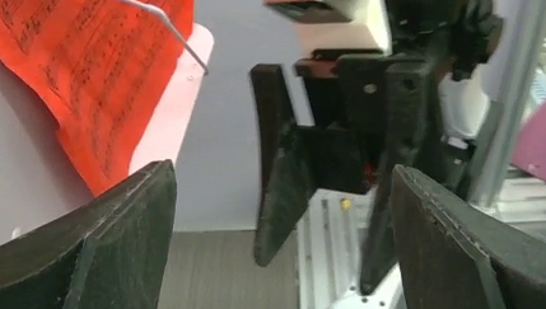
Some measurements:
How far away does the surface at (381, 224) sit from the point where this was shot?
29.4 cm
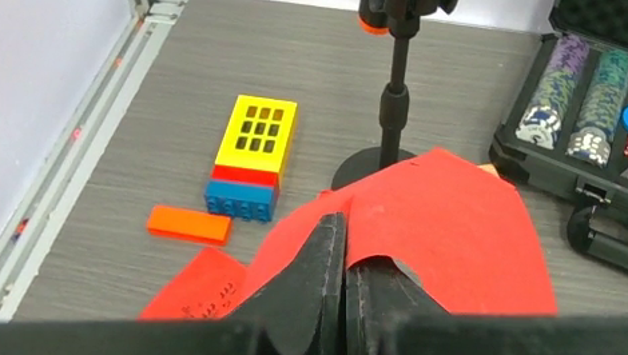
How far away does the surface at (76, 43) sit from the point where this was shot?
70.6 cm
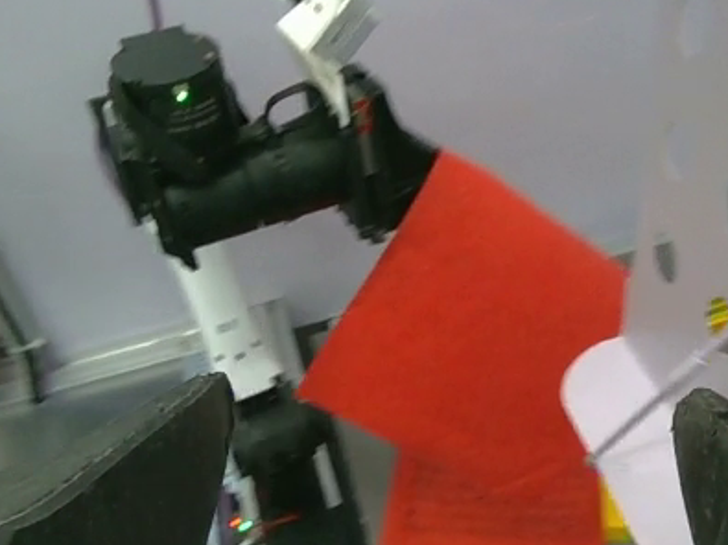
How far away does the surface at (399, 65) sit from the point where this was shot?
91.1 cm
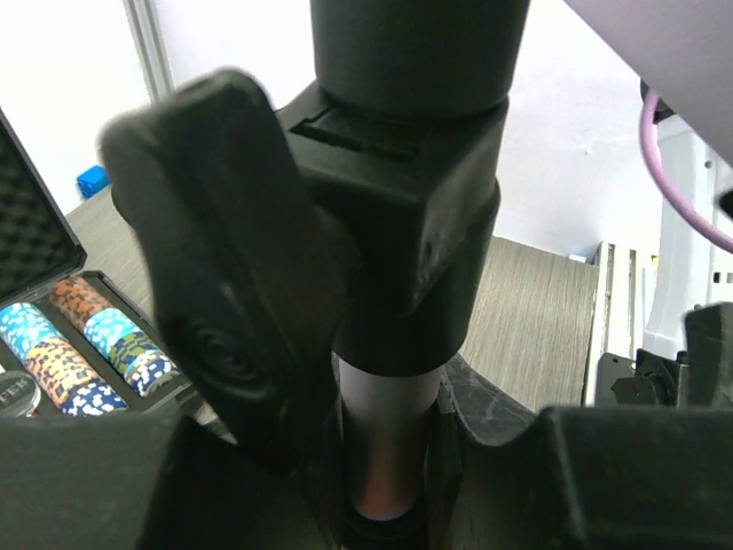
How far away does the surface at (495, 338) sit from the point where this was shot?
57.2 cm
